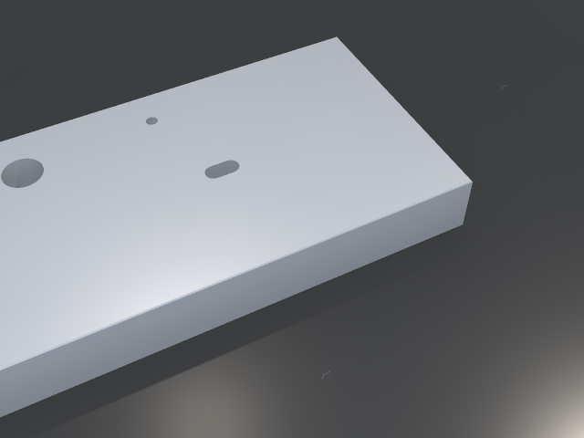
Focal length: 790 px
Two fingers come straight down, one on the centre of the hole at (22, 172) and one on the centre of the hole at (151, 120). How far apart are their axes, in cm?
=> 6 centimetres
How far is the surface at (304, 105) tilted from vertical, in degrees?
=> 90 deg
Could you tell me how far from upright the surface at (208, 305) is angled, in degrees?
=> 0 deg
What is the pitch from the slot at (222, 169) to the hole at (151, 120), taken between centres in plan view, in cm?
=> 4 centimetres
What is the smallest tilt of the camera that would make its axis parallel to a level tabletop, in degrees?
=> 48 deg
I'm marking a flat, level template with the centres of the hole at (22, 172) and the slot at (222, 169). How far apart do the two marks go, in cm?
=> 8 centimetres
